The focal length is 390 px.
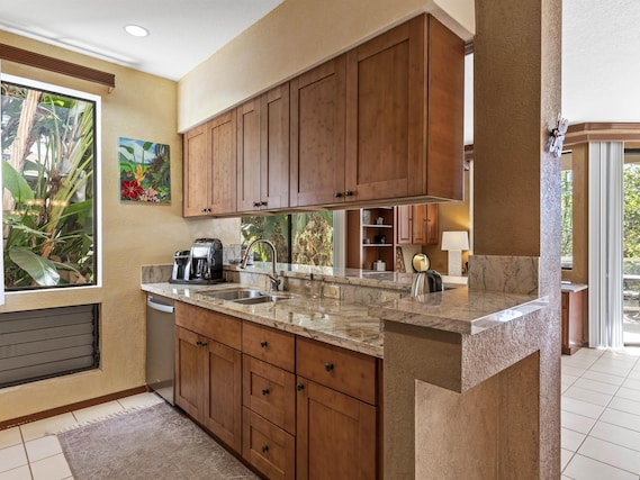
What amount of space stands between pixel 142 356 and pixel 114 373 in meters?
0.24

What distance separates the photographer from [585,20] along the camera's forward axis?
98.4 inches

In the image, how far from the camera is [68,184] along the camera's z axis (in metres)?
3.11

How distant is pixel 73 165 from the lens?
3135 millimetres

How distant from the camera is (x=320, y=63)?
2180 millimetres

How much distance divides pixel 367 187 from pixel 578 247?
4089 millimetres

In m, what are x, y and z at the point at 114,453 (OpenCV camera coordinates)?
(-1.24, 1.29, 2.37)

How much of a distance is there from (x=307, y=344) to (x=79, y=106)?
2802 mm

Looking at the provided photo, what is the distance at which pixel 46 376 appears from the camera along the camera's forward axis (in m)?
2.94

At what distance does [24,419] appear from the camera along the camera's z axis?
2793 millimetres

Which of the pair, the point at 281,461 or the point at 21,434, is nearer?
the point at 281,461

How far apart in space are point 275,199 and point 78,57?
79.5 inches

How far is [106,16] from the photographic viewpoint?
255 centimetres

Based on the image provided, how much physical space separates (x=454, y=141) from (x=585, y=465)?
2081 mm

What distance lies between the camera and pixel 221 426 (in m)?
2.35

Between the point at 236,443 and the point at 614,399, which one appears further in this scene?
the point at 614,399

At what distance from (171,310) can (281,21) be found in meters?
2.13

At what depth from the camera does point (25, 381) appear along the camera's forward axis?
112 inches

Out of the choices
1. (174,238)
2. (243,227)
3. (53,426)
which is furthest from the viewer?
(243,227)

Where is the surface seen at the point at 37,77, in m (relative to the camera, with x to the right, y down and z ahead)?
(-2.05, -1.18, 2.85)

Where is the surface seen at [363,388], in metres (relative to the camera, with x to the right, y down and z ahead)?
(0.17, 0.57, 1.50)

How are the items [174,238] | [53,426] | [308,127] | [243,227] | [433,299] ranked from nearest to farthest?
[433,299] → [308,127] → [53,426] → [174,238] → [243,227]

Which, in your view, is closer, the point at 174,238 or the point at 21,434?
the point at 21,434
